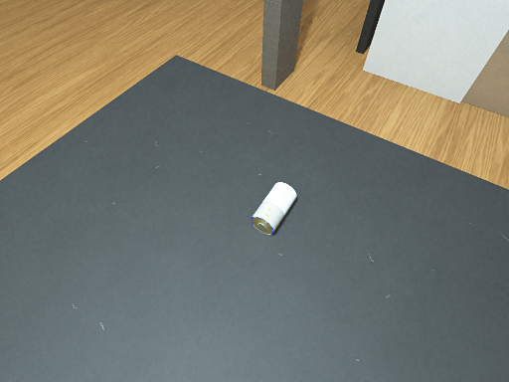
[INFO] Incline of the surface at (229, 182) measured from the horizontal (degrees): 0 degrees
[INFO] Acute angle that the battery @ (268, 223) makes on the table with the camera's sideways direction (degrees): 59 degrees
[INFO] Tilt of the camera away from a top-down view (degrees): 36 degrees
